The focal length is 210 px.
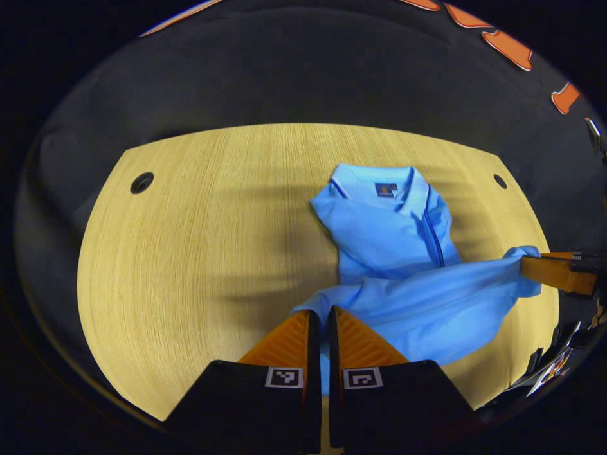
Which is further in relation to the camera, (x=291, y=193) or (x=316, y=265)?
(x=291, y=193)

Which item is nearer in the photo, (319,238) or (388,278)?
(388,278)

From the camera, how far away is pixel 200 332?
0.650 ft

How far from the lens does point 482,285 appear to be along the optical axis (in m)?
0.165

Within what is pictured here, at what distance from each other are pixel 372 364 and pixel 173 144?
1.779 feet

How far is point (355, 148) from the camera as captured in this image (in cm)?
37.5

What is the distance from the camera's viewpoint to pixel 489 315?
153 mm

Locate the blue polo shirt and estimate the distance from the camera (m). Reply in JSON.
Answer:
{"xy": [391, 231], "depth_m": 0.264}

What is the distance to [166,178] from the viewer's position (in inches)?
12.81

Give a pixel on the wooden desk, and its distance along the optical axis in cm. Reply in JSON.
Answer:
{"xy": [202, 253], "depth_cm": 25.4}

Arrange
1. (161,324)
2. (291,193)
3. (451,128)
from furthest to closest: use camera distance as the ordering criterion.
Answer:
(451,128) > (291,193) > (161,324)

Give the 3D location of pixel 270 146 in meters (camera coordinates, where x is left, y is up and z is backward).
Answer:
(0.067, 0.177, -0.369)

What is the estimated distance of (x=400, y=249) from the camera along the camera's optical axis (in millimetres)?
250

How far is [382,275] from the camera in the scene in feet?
0.765

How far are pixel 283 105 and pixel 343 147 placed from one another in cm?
15.4

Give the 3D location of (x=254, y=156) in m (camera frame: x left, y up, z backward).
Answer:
(0.093, 0.149, -0.354)

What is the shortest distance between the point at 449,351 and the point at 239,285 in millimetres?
275

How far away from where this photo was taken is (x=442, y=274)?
0.172 meters

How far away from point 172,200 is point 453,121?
2.087 feet
